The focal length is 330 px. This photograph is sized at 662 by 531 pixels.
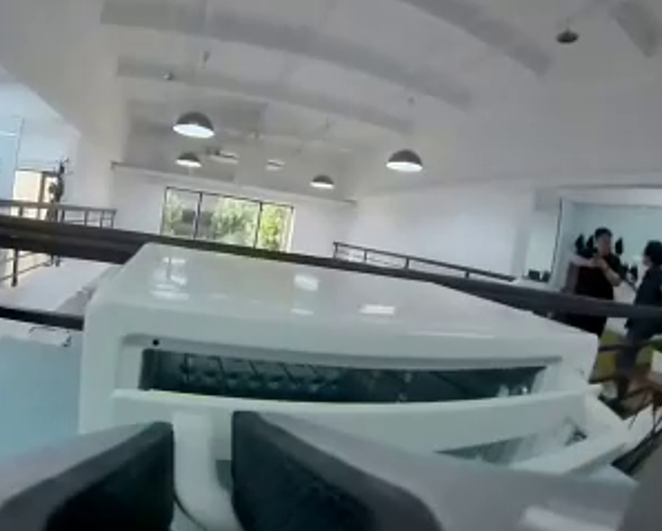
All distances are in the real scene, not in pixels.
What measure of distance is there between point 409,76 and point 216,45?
8.510 ft

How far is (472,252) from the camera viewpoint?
5.328 meters

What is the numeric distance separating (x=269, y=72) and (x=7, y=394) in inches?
192.38

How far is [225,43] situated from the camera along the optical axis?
356.1cm

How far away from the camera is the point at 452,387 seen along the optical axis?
1.173 feet

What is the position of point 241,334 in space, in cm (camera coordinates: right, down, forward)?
(-4.1, 3.3, 15.2)

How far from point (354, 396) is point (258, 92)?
4.884 metres

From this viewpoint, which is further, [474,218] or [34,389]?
[474,218]

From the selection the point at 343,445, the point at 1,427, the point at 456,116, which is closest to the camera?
the point at 343,445

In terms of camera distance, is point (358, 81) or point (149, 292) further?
point (358, 81)

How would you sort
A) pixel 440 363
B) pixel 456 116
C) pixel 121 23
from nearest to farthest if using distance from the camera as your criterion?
pixel 440 363
pixel 121 23
pixel 456 116

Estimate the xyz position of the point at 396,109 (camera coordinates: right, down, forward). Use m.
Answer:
(1.121, -2.384, 5.189)

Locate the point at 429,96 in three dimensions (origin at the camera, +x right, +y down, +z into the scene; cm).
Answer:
(154.8, -239.3, 479.0)

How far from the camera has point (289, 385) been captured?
0.449m

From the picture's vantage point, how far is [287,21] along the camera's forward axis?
3372mm

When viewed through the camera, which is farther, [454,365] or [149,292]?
[454,365]

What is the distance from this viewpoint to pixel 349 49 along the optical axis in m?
3.915

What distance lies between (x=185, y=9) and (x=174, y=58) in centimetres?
89.1

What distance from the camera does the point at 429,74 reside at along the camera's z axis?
4.340 metres

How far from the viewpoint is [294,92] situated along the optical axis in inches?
182.14

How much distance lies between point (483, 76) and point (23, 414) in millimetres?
5393

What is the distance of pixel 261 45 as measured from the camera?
3707mm

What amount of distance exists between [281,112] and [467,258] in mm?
3698
